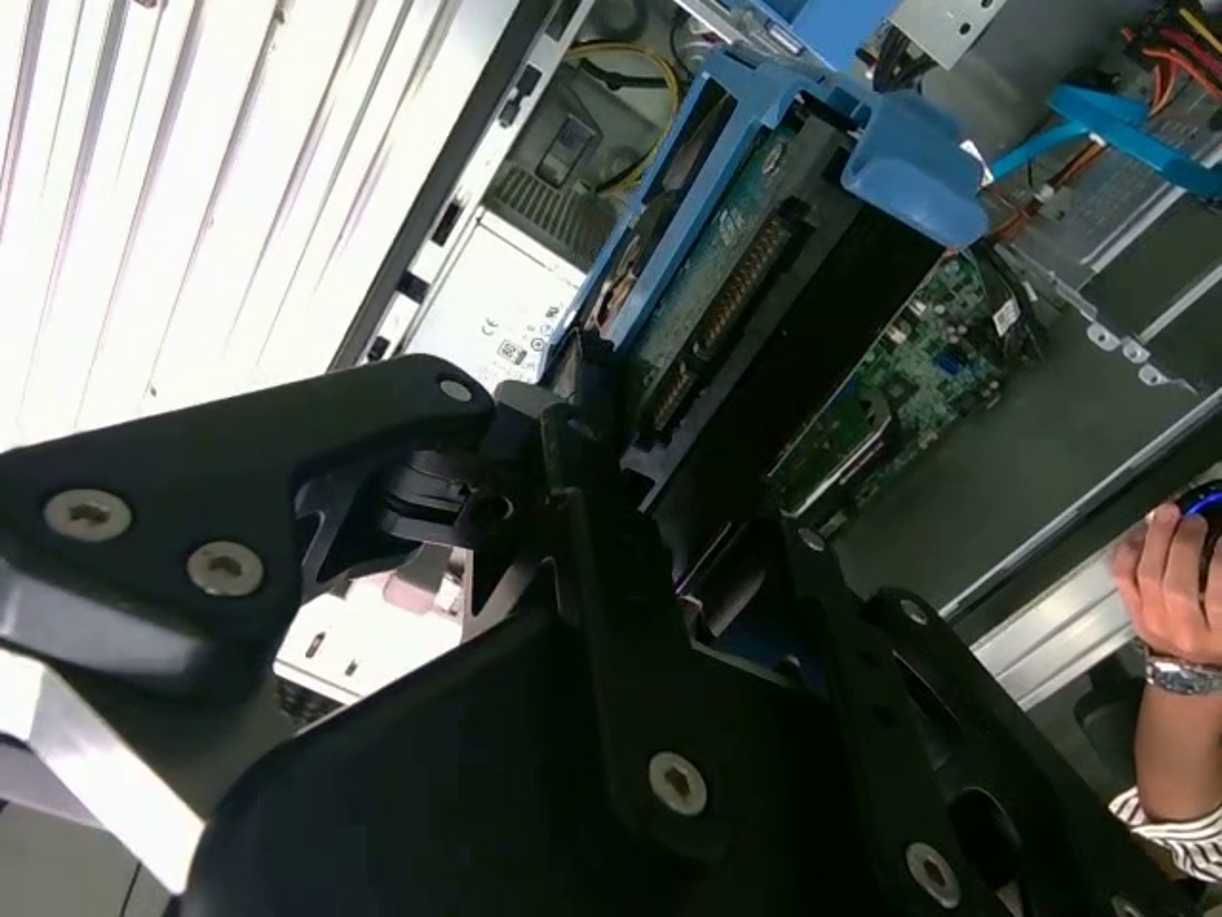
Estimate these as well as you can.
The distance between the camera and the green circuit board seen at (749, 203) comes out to 0.122 metres.
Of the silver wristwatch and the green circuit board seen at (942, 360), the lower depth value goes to the green circuit board.
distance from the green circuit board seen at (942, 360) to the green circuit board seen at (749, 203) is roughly 0.413 metres
